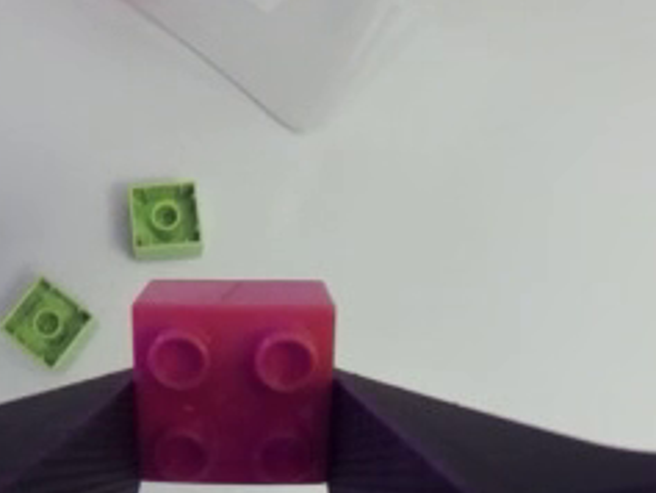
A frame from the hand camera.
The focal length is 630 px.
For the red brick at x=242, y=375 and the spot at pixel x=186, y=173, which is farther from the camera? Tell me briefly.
Probably the spot at pixel x=186, y=173.
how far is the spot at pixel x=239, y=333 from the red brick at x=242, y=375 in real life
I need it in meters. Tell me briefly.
The distance is about 0.007 metres.
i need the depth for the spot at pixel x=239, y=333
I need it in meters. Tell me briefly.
Close to 0.092 metres.
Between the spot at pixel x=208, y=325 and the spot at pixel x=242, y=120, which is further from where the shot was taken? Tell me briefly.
I'd go with the spot at pixel x=242, y=120.
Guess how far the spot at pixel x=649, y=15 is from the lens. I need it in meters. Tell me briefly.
Somewhere near 0.442 metres.
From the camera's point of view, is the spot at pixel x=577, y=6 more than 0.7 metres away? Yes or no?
No.
